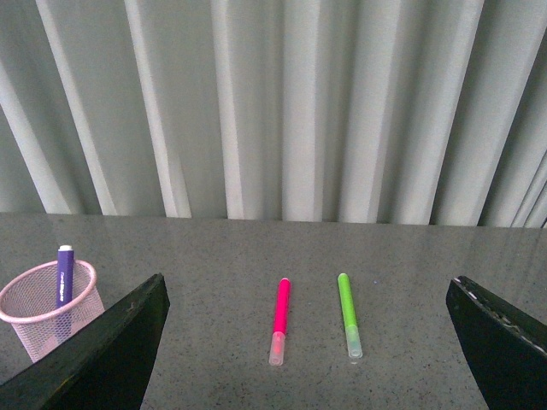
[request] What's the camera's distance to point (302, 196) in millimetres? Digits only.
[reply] 632
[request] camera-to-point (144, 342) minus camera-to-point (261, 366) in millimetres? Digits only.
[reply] -293
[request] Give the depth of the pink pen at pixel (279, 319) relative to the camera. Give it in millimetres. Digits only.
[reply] 421
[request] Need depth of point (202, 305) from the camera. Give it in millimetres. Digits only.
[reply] 461
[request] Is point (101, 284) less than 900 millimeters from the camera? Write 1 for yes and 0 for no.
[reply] 1
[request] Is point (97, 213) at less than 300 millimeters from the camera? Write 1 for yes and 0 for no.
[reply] 0
